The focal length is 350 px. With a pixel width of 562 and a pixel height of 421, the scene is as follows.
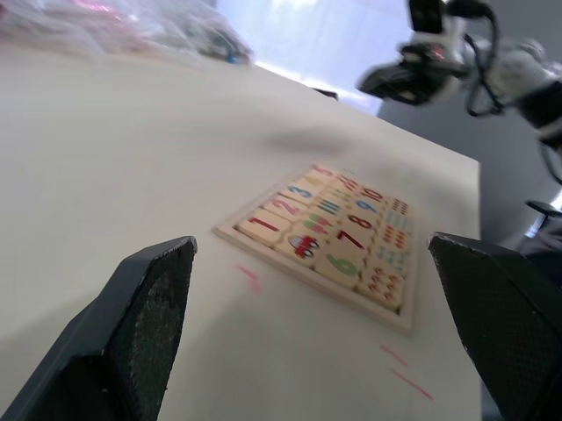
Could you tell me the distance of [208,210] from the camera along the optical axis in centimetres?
23.7

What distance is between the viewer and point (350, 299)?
0.673 ft

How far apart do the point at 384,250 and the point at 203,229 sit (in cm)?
13.8

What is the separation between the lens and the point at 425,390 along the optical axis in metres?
0.166

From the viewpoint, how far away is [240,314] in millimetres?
168

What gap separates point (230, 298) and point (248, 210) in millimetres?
89

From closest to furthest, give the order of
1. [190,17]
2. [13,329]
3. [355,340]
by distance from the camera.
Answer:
1. [13,329]
2. [355,340]
3. [190,17]

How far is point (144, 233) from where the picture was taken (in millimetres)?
194

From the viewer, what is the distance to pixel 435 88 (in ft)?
1.152

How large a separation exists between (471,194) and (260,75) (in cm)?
51.0

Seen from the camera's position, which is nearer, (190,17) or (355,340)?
(355,340)

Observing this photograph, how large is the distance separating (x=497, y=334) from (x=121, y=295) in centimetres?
7.7

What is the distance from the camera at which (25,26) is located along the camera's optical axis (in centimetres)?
41.1

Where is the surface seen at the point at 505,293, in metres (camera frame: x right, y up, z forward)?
(0.046, -0.017, 0.070)

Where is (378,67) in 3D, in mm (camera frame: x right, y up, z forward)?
(95, 140, 340)

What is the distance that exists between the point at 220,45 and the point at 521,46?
0.606 m

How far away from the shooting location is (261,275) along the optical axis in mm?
197

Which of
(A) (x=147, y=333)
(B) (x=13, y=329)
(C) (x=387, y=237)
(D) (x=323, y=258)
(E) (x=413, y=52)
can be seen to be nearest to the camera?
(A) (x=147, y=333)

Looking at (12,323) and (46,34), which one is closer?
(12,323)

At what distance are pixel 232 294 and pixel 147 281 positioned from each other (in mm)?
113

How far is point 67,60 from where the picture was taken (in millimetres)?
409

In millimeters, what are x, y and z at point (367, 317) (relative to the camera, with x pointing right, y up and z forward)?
(49, -62, 198)

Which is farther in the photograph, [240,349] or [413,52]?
[413,52]
